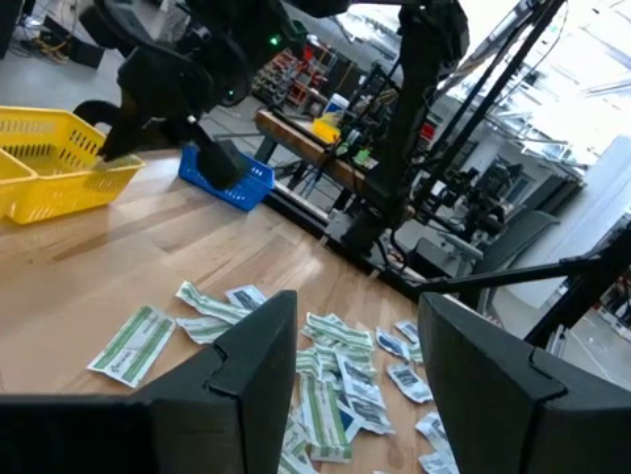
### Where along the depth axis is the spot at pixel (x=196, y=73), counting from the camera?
approximately 35.0 centimeters

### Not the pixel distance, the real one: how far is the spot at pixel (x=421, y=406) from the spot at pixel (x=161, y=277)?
approximately 30.9 centimeters

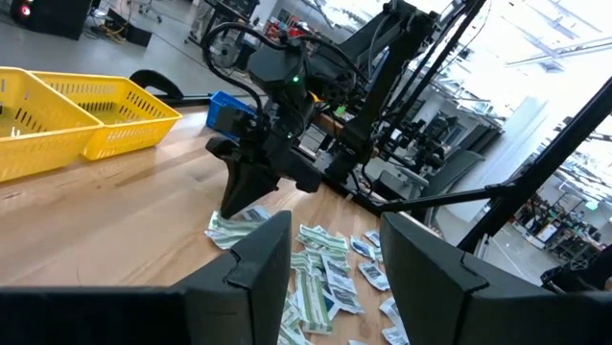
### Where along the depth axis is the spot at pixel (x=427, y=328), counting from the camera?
approximately 7.2 centimeters

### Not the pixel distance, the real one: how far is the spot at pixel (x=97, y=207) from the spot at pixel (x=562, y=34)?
approximately 483.9 centimeters

